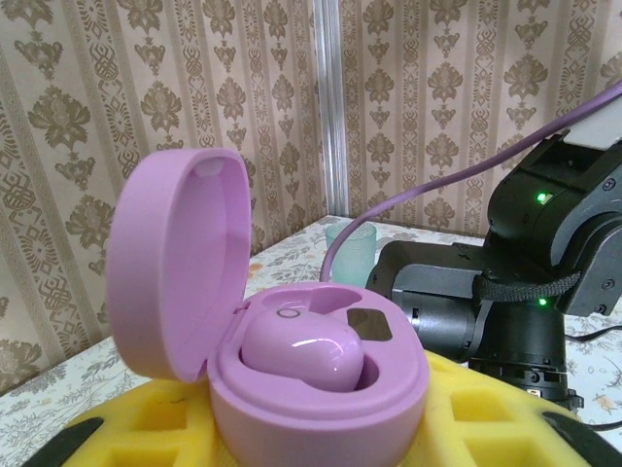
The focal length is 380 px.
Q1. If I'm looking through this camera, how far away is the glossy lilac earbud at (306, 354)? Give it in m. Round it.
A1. 0.06

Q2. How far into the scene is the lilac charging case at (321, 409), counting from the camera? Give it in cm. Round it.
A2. 5

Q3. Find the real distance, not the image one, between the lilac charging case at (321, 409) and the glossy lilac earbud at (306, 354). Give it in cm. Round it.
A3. 1

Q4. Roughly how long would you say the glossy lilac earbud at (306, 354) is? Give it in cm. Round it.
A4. 2

